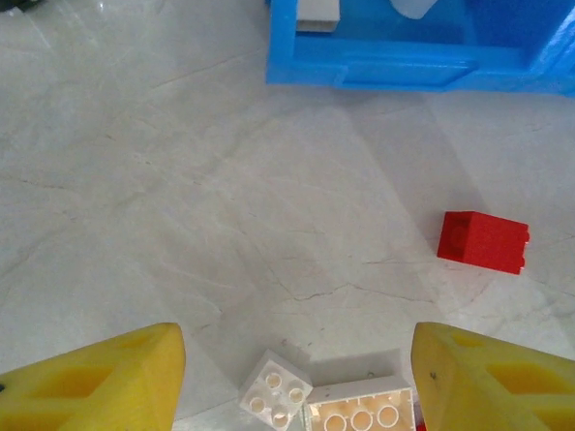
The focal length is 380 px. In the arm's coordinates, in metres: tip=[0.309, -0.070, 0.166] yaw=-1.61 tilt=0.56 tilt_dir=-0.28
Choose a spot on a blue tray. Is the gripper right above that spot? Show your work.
Blue tray: pixel (509, 28)
Spot straight below the gripper: (262, 276)
Error right in the picture ≈ 0.140 m
Error up in the picture ≈ 0.144 m
Picture right, in the arm's axes = (cos(yaw), sin(yaw)) = (cos(-1.61), sin(-1.61)) = (-0.039, -0.999)
Picture up, in the arm's axes = (-sin(yaw), cos(yaw)) = (0.999, -0.039)
Move = error right × picture right + error up × picture up = 0.140 × (-0.039, -0.999) + 0.144 × (0.999, -0.039) = (0.138, -0.145) m
Goal = tip + move = (0.309, -0.070) + (0.138, -0.145) = (0.447, -0.215) m
Distance to move = √(0.138² + (-0.145)²) = 0.200 m
Lined up (within 0.02 m)? 0.200 ≥ 0.02, so no
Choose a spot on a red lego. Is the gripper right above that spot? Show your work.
Red lego: pixel (475, 237)
Spot straight below the gripper: (262, 276)
Error right in the picture ≈ 0.125 m
Error up in the picture ≈ 0.023 m
Picture right, in the arm's axes = (cos(yaw), sin(yaw)) = (cos(-1.61), sin(-1.61)) = (-0.039, -0.999)
Picture up, in the arm's axes = (-sin(yaw), cos(yaw)) = (0.999, -0.039)
Move = error right × picture right + error up × picture up = 0.125 × (-0.039, -0.999) + 0.023 × (0.999, -0.039) = (0.018, -0.126) m
Goal = tip + move = (0.309, -0.070) + (0.018, -0.126) = (0.327, -0.196) m
Distance to move = √(0.018² + (-0.126)²) = 0.127 m
Lined up (within 0.02 m)? 0.127 ≥ 0.02, so no
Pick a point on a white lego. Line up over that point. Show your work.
White lego: pixel (374, 404)
Spot straight below the gripper: (262, 276)
Error right in the picture ≈ 0.065 m
Error up in the picture ≈ -0.076 m
Picture right, in the arm's axes = (cos(yaw), sin(yaw)) = (cos(-1.61), sin(-1.61)) = (-0.039, -0.999)
Picture up, in the arm's axes = (-sin(yaw), cos(yaw)) = (0.999, -0.039)
Move = error right × picture right + error up × picture up = 0.065 × (-0.039, -0.999) + (-0.076) × (0.999, -0.039) = (-0.078, -0.062) m
Goal = tip + move = (0.309, -0.070) + (-0.078, -0.062) = (0.231, -0.132) m
Distance to move = √((-0.078)² + (-0.062)²) = 0.100 m
Lined up to begin with (within 0.02 m)? 0.100 ≥ 0.02, so no
